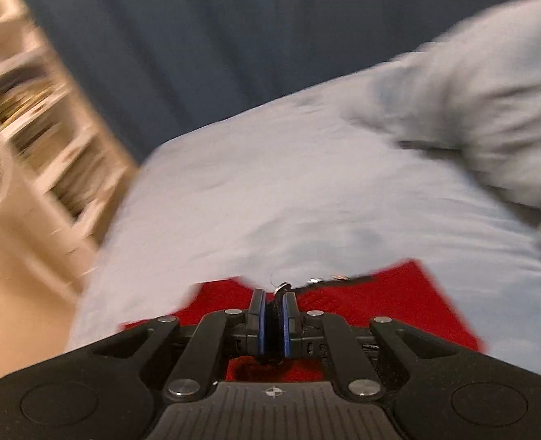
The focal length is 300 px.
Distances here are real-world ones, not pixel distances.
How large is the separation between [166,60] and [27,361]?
4.093 ft

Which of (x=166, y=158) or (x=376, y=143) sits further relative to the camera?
(x=166, y=158)

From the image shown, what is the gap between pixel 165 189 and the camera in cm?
98.5

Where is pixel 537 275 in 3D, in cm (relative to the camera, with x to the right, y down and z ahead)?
(39.0, 7.9, 31.7)

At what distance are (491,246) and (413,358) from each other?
0.450 metres

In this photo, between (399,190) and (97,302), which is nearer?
(399,190)

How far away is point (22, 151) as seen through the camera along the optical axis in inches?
32.75

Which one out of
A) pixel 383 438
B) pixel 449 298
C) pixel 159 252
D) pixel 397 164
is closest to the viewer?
pixel 383 438

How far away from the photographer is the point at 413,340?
7.7cm

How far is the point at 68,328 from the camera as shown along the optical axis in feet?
3.327

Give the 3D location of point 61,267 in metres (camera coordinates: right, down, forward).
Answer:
(-0.845, 0.184, 1.021)

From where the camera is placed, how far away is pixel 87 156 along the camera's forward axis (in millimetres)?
1156

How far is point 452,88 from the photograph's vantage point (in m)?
0.411

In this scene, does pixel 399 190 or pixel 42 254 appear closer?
pixel 399 190

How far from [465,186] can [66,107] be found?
4.804ft

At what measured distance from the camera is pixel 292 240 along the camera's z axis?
23.00 inches

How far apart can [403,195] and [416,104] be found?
19.0 cm

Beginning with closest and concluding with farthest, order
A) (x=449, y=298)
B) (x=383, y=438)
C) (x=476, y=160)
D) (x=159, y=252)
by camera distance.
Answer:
(x=383, y=438) < (x=449, y=298) < (x=476, y=160) < (x=159, y=252)

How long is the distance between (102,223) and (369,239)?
41.44 inches

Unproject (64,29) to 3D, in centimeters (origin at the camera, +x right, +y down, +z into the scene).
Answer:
(-82.9, -76.9, 84.9)

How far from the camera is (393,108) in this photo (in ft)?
2.116

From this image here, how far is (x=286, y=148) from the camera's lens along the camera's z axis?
0.852 meters

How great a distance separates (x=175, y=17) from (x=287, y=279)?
1002 mm
